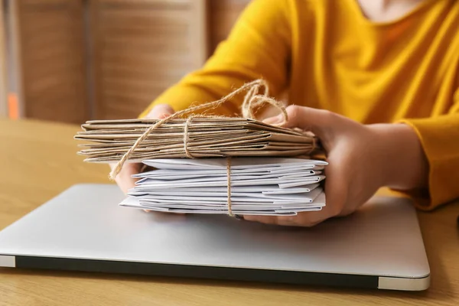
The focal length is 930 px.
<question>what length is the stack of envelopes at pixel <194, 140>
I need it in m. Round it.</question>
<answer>0.18 m</answer>
